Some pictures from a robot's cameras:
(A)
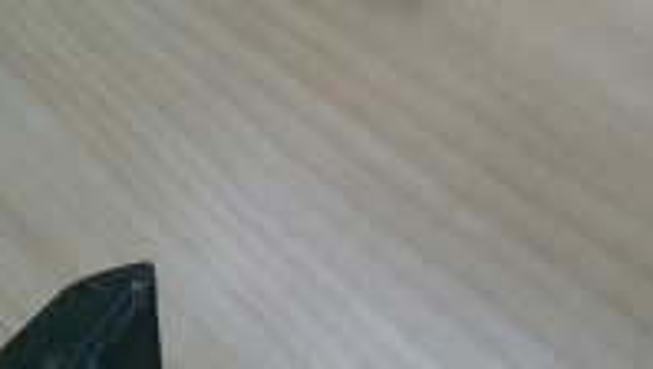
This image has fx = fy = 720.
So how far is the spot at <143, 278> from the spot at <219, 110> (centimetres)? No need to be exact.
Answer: 11
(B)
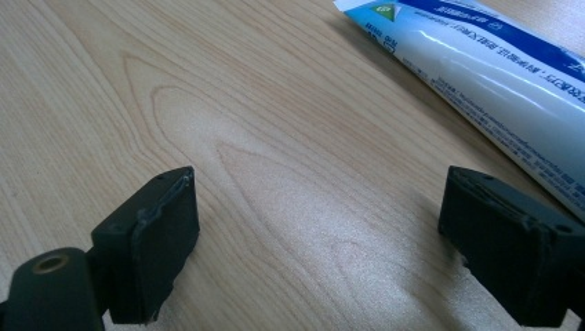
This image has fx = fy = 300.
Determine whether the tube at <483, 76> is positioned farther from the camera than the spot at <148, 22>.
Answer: no
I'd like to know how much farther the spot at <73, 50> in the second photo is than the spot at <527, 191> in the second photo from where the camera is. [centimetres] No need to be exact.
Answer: 4
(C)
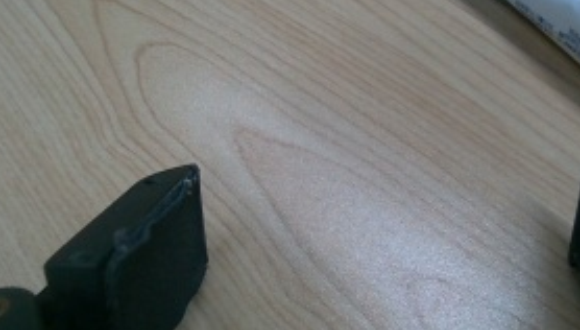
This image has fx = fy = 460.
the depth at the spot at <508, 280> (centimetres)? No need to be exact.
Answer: 9
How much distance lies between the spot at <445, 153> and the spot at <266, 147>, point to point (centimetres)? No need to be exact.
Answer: 5
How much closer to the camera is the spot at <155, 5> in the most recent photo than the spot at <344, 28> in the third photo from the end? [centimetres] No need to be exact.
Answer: 7
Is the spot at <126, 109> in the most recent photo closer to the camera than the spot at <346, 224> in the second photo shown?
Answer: no
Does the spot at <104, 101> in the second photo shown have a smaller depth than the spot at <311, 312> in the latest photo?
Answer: no
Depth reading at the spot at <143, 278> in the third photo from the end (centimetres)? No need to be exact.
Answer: 9
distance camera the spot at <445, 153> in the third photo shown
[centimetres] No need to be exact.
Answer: 11
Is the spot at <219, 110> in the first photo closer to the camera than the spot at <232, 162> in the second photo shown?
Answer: no
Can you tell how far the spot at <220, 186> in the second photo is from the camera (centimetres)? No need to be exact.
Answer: 11
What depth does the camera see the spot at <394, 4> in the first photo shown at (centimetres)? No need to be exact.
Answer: 22
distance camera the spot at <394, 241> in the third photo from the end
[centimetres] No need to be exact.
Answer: 17
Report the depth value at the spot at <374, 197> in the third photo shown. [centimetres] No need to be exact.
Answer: 11
